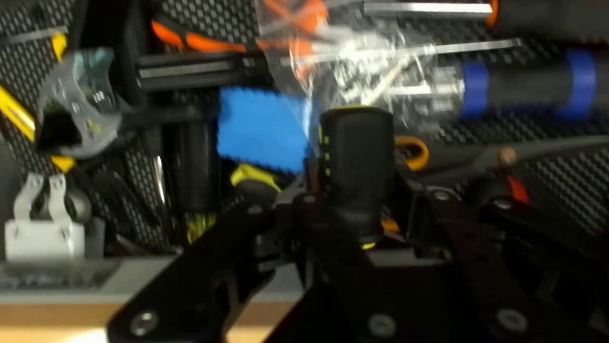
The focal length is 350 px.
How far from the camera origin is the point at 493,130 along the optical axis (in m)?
0.297

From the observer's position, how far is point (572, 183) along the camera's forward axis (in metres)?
0.306

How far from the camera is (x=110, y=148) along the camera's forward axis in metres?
0.287

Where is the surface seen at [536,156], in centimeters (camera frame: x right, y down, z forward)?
(19.6, -1.4, 29.8)

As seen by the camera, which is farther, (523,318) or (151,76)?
(151,76)

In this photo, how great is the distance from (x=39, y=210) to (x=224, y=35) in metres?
0.222

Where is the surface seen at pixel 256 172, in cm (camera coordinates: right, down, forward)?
(-4.2, -0.1, 29.1)

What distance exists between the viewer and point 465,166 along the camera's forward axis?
29.8 centimetres

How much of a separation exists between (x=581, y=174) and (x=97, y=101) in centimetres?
39.5

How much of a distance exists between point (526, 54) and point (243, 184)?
24.6cm

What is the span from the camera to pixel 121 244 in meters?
0.341

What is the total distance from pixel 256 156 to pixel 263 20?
102 millimetres

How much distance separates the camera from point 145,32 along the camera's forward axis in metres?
0.264

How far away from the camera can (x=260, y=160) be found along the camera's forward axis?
0.281 m

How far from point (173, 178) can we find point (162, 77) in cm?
10.9

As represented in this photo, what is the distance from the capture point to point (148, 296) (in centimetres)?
8.2

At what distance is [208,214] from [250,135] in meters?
0.089

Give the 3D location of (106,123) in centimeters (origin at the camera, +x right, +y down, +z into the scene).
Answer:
(-14.6, -3.6, 25.5)

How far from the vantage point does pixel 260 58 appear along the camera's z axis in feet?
0.838

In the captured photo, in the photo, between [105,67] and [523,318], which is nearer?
[523,318]

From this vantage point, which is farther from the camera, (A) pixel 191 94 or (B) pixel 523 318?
(A) pixel 191 94
